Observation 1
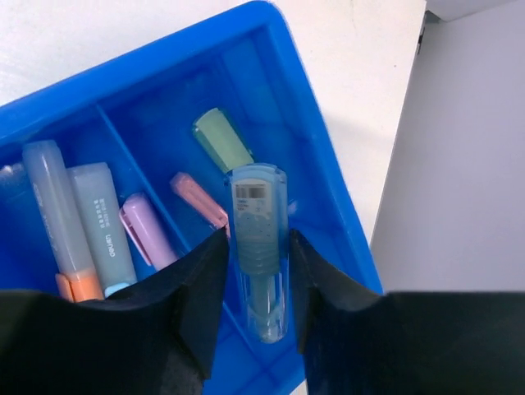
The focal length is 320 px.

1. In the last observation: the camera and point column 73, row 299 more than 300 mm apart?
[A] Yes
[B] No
[B] No
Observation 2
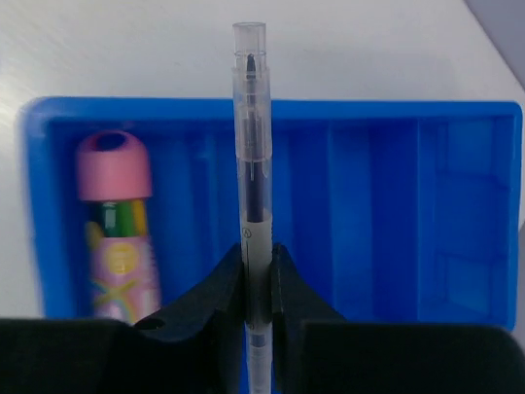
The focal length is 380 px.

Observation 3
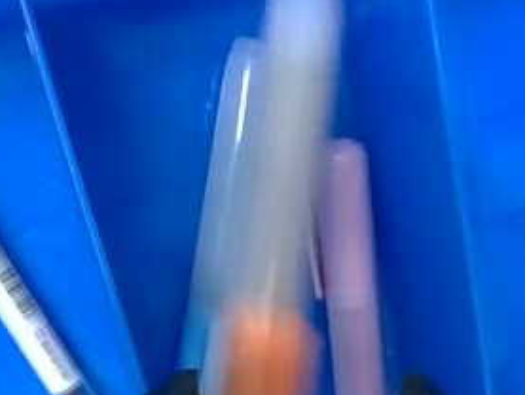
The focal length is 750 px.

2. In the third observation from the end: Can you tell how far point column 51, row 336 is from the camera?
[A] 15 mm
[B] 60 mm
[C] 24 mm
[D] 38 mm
[D] 38 mm
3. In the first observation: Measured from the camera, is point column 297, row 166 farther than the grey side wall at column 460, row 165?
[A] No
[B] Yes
[A] No
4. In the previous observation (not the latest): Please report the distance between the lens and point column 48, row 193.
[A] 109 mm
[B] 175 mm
[B] 175 mm
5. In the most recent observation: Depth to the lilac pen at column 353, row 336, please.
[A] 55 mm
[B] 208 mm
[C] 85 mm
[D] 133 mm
[B] 208 mm
